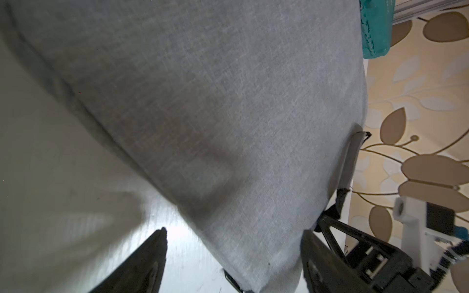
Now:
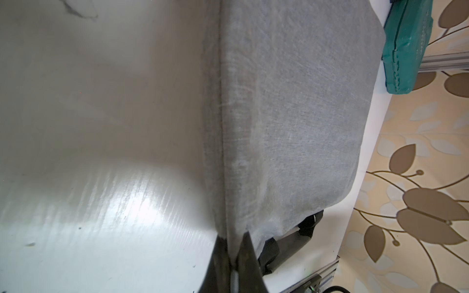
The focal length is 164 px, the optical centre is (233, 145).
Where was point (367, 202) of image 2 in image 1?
[365, 182]
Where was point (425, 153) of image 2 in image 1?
[416, 116]
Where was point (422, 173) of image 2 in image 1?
[417, 138]
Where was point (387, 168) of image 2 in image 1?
[379, 141]
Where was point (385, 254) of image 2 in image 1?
[394, 234]
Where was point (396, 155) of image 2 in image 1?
[385, 124]
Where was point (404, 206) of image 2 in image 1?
[405, 179]
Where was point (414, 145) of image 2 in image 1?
[402, 109]
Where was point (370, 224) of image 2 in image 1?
[372, 205]
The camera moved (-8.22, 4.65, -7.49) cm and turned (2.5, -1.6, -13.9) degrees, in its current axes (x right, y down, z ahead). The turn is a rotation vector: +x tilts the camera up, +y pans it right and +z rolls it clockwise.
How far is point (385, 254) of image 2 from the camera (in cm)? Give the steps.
Match in image 1: (394, 234)
Lens distortion: small, but non-square pixels can throw off triangulation
Depth by eye ~ 54.4 cm
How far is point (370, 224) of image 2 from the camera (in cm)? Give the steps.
Match in image 1: (372, 205)
Lens distortion: small, but non-square pixels can throw off triangulation
Depth by eye ~ 58.7 cm
